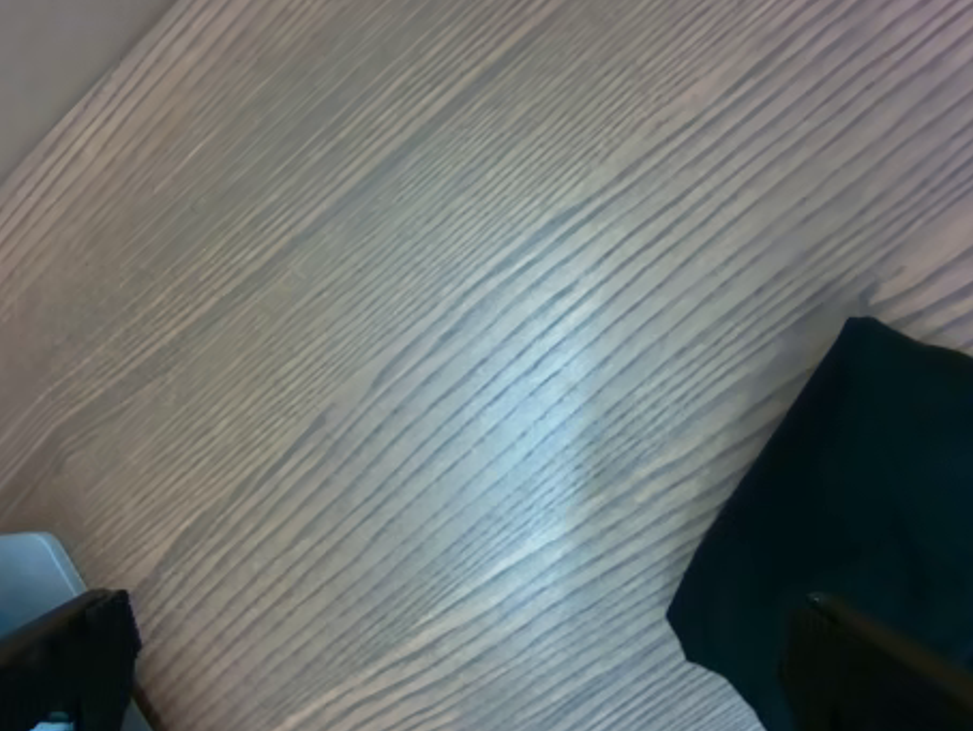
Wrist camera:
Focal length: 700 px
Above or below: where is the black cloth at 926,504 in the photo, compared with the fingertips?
above

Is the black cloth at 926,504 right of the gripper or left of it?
right

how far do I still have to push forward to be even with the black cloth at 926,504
161 mm

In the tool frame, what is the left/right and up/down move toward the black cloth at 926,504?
right by 189 mm, then down by 93 mm

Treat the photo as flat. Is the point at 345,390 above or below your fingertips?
above

